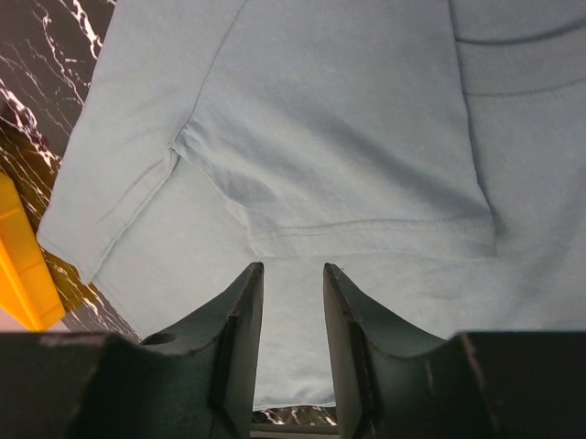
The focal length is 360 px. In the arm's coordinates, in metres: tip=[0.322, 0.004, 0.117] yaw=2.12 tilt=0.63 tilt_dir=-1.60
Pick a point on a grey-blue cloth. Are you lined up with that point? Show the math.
Grey-blue cloth: pixel (396, 142)
Spot straight below the gripper: (379, 182)
Gap right in the picture ~ 0.008 m
Gap up in the picture ~ 0.028 m
Picture right, in the arm's axes = (cos(yaw), sin(yaw)) = (cos(2.12), sin(2.12)) = (-0.522, 0.853)
Picture up, in the arm's axes = (-sin(yaw), cos(yaw)) = (-0.853, -0.522)
Move = gap right * picture right + gap up * picture up = 0.008 * (-0.522, 0.853) + 0.028 * (-0.853, -0.522) = (-0.028, -0.008) m
Goal = tip + move = (0.322, 0.004) + (-0.028, -0.008) = (0.294, -0.004) m
Distance to move = sqrt((-0.028)**2 + (-0.008)**2) = 0.029 m
Lined up (within 0.02 m)? 0.029 >= 0.02, so no
